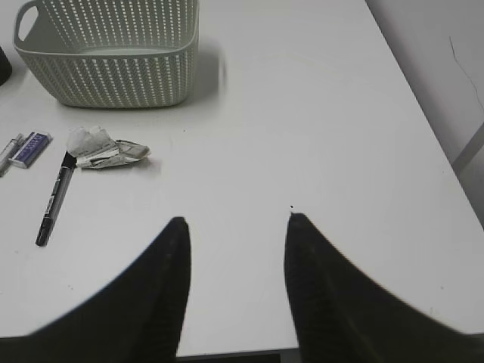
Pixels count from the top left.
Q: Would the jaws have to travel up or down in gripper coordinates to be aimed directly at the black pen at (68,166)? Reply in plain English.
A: Move down.
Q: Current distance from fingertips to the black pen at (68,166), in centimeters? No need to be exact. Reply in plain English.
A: I'd put it at 34 cm.
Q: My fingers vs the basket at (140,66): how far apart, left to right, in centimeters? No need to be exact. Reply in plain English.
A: Just about 10 cm to the left.
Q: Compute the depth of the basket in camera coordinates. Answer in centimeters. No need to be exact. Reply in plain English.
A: Its depth is about 40 cm.
